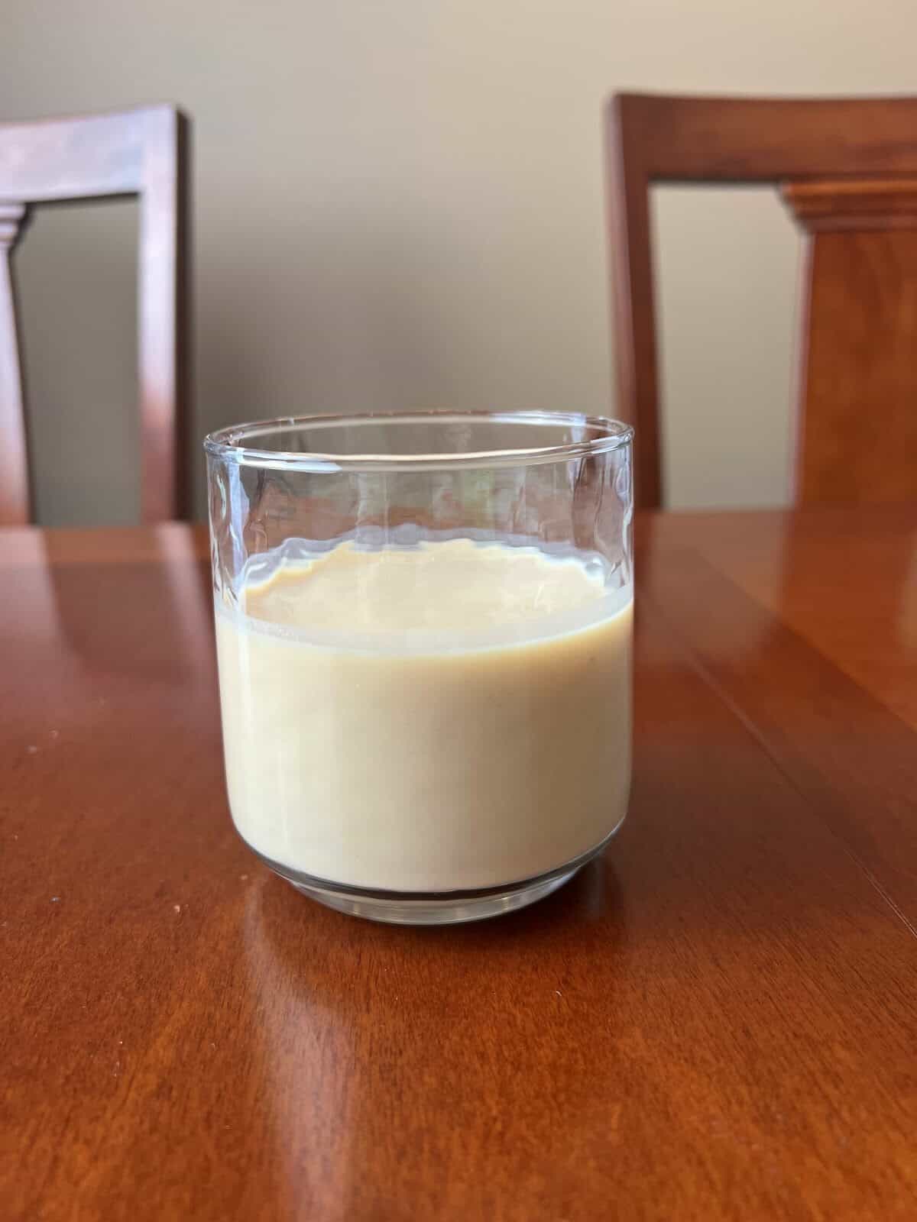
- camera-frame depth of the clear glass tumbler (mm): 296
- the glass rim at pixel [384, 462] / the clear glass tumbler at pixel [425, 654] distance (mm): 36
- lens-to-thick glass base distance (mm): 307
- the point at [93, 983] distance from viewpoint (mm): 299
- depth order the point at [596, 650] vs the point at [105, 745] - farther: point at [105, 745]
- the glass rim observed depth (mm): 290
